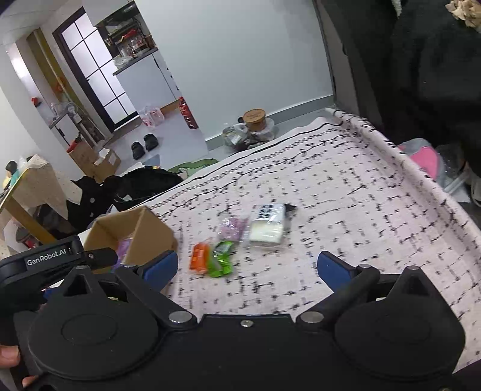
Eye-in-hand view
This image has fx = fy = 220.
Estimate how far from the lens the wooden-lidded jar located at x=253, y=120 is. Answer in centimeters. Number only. 120.6
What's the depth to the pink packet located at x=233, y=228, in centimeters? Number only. 32.8
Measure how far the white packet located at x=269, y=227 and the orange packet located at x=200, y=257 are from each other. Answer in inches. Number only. 4.4
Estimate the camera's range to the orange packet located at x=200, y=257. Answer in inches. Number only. 12.4
